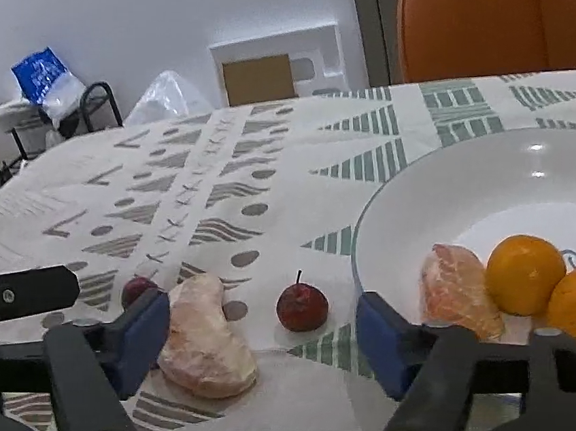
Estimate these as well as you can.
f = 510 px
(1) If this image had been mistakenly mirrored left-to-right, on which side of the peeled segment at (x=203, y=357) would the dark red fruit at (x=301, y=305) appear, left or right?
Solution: left
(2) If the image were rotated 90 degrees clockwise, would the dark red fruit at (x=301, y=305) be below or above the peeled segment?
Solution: below
